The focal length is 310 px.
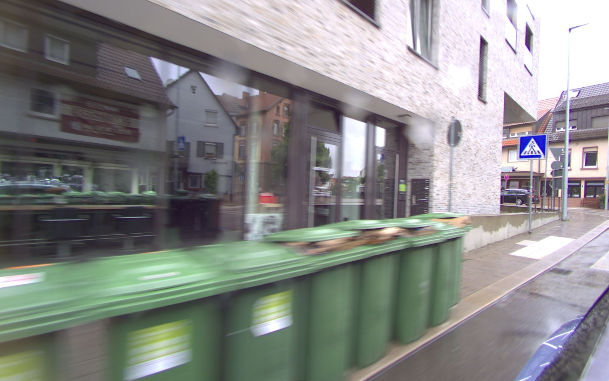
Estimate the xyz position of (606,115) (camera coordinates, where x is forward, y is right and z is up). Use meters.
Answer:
(29.45, 28.61, 6.41)

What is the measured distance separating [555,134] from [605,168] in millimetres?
5730

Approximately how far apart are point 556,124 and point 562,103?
11.3 ft

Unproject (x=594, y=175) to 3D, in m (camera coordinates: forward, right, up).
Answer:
(29.23, 27.35, 1.02)

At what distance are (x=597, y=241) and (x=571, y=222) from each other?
414cm

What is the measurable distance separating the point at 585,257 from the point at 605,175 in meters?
30.7

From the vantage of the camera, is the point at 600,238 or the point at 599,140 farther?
the point at 599,140

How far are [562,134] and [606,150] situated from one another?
440cm

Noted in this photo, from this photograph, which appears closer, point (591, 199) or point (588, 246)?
point (588, 246)

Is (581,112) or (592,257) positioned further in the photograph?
(581,112)

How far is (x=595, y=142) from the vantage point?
29510 mm

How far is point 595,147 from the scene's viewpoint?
29629mm

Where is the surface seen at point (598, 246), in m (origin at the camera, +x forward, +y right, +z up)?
(8.16, 7.72, -1.47)

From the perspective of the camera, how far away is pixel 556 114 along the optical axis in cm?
3412

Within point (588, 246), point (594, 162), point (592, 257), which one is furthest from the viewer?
point (594, 162)

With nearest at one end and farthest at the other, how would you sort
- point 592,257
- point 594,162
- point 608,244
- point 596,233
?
point 592,257 < point 608,244 < point 596,233 < point 594,162

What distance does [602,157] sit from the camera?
29080mm

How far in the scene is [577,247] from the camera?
7785mm

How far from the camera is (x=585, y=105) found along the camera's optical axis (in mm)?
30663

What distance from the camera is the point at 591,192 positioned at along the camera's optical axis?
29714 millimetres

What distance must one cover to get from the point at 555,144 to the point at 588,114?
12.3 feet

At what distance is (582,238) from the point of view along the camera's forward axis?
829cm

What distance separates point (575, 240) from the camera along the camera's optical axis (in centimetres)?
875
